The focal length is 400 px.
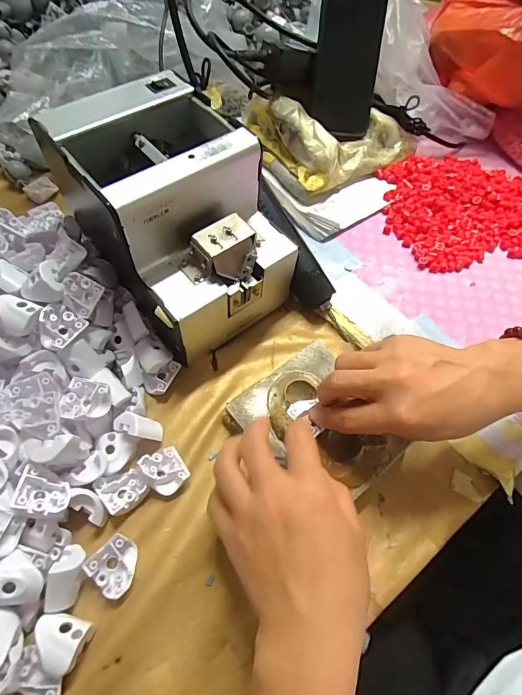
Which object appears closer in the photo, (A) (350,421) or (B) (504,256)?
(A) (350,421)

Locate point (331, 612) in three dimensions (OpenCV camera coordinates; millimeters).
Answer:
(33, 125, 187)

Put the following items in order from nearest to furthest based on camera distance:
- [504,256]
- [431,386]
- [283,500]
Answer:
1. [283,500]
2. [431,386]
3. [504,256]

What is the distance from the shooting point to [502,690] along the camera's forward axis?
276 mm

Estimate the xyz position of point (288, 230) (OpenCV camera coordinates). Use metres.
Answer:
(0.026, -0.112, 0.380)

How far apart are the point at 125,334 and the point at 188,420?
95 mm

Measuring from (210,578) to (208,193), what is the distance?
0.287 meters

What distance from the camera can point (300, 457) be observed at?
22.8 cm

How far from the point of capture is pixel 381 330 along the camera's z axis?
1.265ft

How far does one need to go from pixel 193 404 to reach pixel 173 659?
6.88 inches

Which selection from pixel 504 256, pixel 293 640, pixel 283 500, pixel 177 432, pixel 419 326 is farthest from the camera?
pixel 504 256

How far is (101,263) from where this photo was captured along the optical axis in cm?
35.5

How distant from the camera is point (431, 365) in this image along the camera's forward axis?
25.4 cm

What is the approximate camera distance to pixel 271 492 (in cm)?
22.0

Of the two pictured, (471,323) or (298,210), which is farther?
(298,210)

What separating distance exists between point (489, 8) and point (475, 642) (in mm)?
690

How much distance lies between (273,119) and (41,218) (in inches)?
11.32

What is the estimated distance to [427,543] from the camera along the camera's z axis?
29.7 centimetres

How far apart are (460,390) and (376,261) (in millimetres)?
232

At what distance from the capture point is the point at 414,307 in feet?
1.332

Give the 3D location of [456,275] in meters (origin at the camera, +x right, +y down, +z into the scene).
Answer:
(0.212, -0.079, 0.431)

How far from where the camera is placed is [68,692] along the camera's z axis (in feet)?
0.796

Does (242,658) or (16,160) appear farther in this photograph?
(16,160)
